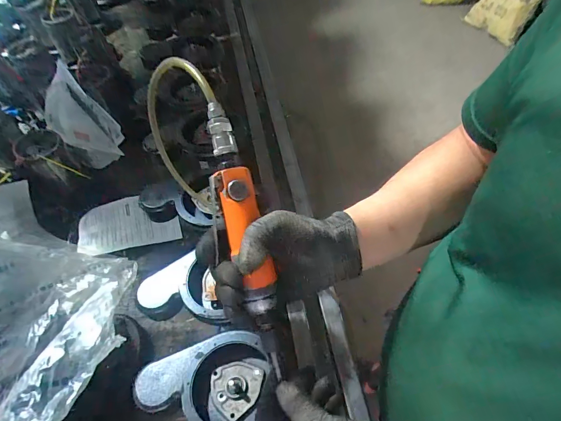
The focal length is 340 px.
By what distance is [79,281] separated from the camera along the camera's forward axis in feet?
1.745

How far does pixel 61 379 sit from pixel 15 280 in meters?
0.161

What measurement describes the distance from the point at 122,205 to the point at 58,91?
1.161ft

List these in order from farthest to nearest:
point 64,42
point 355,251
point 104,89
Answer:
point 64,42, point 104,89, point 355,251

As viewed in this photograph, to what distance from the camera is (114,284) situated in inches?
21.01

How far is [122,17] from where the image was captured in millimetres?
1431

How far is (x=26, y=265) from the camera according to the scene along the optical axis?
490 millimetres

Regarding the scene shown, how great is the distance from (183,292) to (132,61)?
3.396 feet

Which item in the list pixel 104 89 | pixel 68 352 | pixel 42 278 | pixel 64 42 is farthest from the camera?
pixel 64 42

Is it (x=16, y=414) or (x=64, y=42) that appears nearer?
(x=16, y=414)

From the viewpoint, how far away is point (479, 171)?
38.4 cm

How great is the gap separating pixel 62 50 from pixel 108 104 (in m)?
0.408

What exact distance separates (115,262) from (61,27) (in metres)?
0.889

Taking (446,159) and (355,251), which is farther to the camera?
(446,159)

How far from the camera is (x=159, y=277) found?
0.544 meters

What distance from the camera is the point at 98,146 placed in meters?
0.906

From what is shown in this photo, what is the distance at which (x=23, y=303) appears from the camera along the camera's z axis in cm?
50.1

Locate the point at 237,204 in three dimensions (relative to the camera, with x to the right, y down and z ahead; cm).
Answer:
(-4.0, -0.5, 32.5)

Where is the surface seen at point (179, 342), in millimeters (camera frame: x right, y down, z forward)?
(-191, 254, 660)

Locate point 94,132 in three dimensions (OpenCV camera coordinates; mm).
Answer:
(-460, -193, 894)

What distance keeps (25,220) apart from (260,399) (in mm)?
624

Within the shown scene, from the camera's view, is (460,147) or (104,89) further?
(104,89)

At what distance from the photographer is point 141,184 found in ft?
3.200
